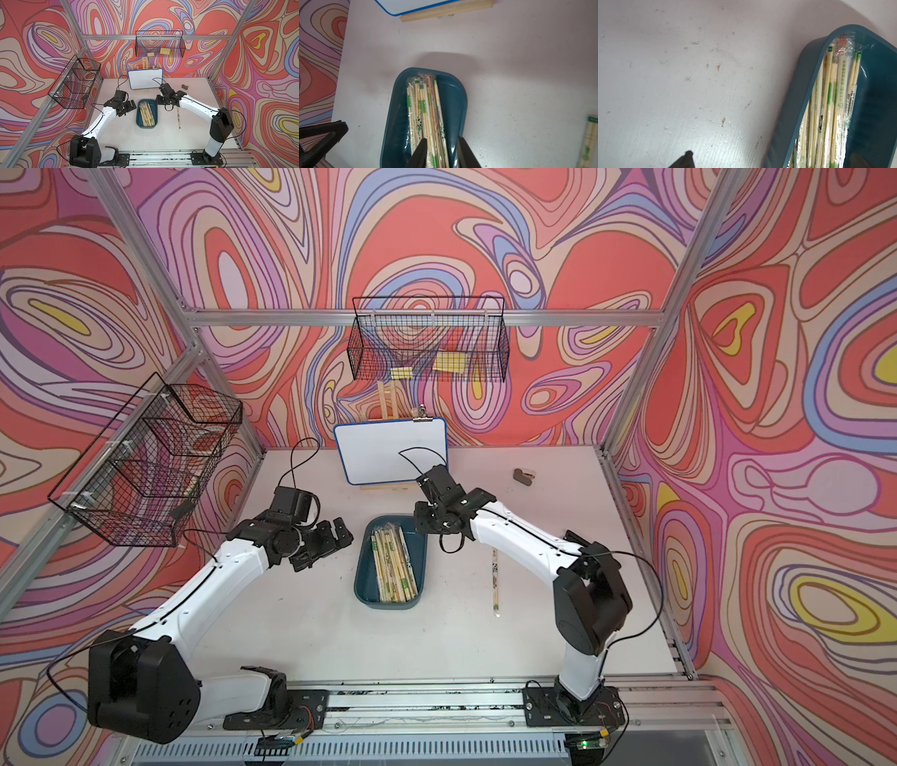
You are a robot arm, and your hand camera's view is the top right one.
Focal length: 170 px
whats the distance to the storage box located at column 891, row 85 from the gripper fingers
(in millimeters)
~241 millimeters

